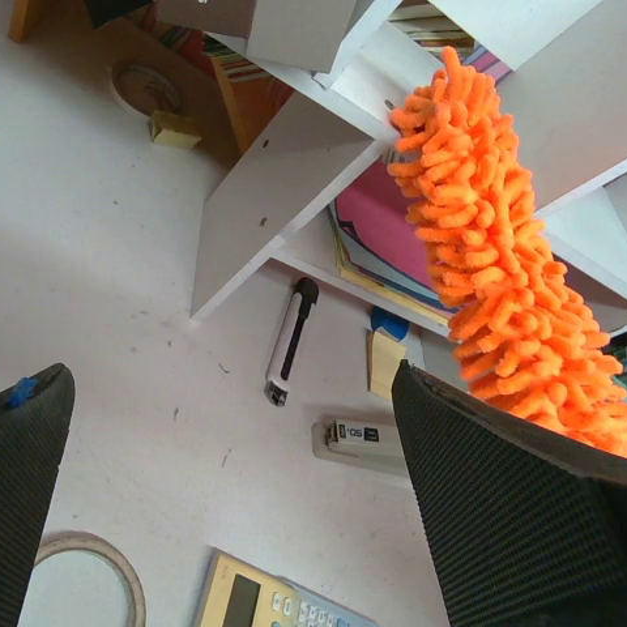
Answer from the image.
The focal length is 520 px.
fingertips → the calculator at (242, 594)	0.28 meters
